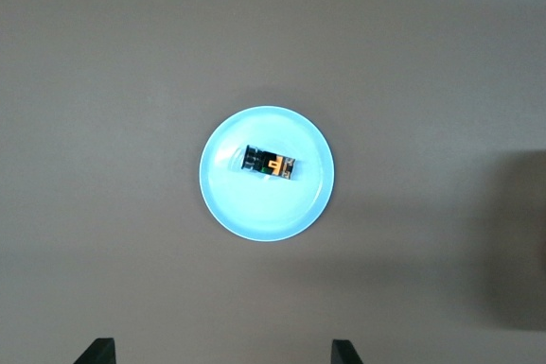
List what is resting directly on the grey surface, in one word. Plate
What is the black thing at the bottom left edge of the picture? It is the tip of one of the robot's fingers.
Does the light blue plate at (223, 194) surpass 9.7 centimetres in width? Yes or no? Yes.
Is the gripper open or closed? The gripper is open.
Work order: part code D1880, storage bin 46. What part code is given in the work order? The part code is D1880.
